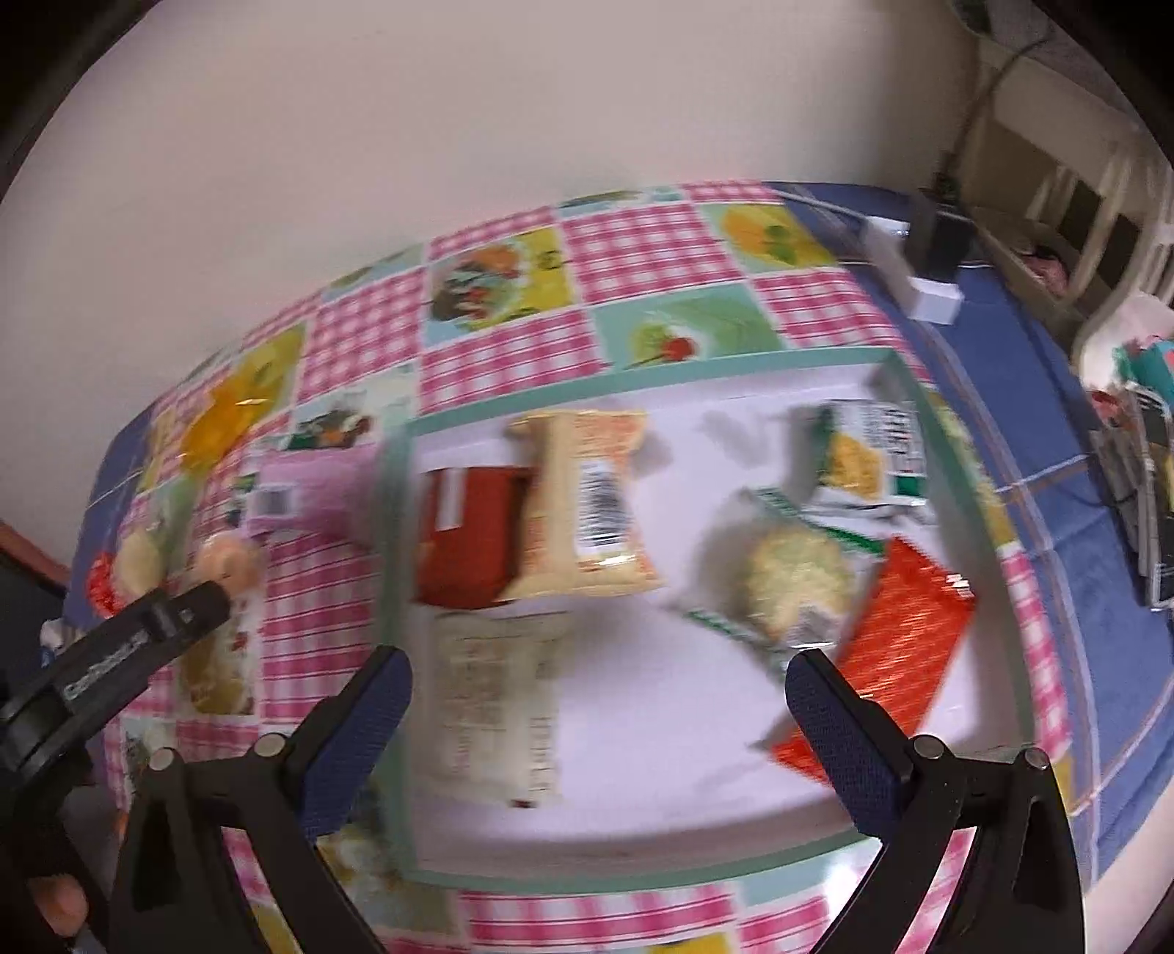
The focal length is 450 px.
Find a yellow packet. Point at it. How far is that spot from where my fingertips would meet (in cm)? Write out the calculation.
Where the fingertips would meet: pixel (598, 641), depth ≈ 12.9 cm
Yellow packet: pixel (580, 541), depth ≈ 17.5 cm
Forward = object depth − fingertip depth = 17.5 − 12.9 = 4.6 cm
Right of the fingertips ≈ -0.7 cm
Down from the fingertips ≈ -2.7 cm
Total distance = √(forward² + right² + down²) = √(4.6² + (-0.7)² + (-2.7)²) = 5.4 cm
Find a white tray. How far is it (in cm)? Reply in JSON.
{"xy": [674, 793], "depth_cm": 16.2}
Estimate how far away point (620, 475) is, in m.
0.192
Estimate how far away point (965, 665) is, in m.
0.157
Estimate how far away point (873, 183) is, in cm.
35.2
